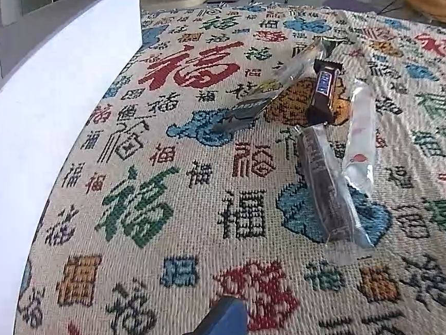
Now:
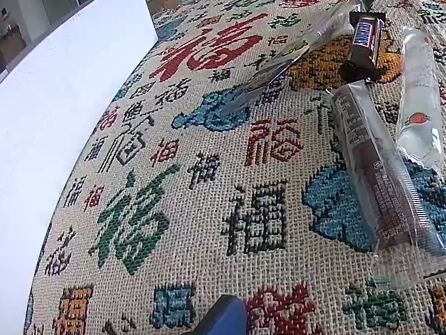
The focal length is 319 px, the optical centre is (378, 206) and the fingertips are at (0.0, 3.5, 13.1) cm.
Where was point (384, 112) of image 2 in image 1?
[334, 149]
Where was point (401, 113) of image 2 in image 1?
[347, 151]
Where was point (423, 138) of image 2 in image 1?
[361, 172]
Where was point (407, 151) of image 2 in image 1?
[350, 179]
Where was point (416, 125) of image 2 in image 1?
[357, 163]
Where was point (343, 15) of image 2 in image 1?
[309, 60]
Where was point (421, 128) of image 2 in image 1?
[361, 165]
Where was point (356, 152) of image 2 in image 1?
[315, 177]
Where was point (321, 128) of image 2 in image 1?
[288, 155]
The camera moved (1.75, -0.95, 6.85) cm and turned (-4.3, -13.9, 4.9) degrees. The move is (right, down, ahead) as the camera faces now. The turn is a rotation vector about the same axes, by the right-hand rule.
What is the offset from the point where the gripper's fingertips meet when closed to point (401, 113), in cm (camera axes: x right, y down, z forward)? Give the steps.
In image 1: (347, 151)
Lens distortion: small
Corrected for the turn = (347, 151) rotated by (4.3, 13.9, -4.9) degrees = (419, 125)
Shift in x = 419 - 401 = 18 px
Pixels from centre = 419 - 378 = 41 px
Depth = (focal length * move right - pixels from centre * move ahead) / shift = (319 * 1.75 - 41 * 6.85) / 18 = (558.25 - 280.85) / 18 = 277.4 / 18 = 15.4 cm
Right of the camera ~ 1.1 cm
Down from the camera ~ -4.7 cm
From the fingertips = (right, down, depth) - fingertips = (1.1, -4.7, 15.4) - (0.0, 3.5, 13.1) = (1.1, -8.2, 2.3) cm
Between the fingers? no
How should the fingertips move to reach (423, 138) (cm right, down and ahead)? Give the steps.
In image 1: (361, 172)
Lens distortion: small
Corrected for the turn = (361, 172) rotated by (4.3, 13.9, -4.9) degrees = (435, 145)
Shift in x = 435 - 423 = 12 px
Pixels from centre = 435 - 378 = 57 px
Depth = (focal length * move right - pixels from centre * move ahead) / shift = (319 * 1.75 - 57 * 6.85) / 12 = (558.25 - 390.45) / 12 = 167.8 / 12 = 14.0 cm
Right of the camera = (x - centre x) * depth / focal length = (423 - 378) * 14.0 / 319 = 2.0 cm
Down from the camera = (y - centre y) * depth / focal length = (138 - 206) * 14.0 / 319 = -3.0 cm
From the fingertips = (right, down, depth) - fingertips = (2.0, -3.0, 14.0) - (0.0, 3.5, 13.1) = (2.0, -6.5, 0.9) cm
Between the fingers? no
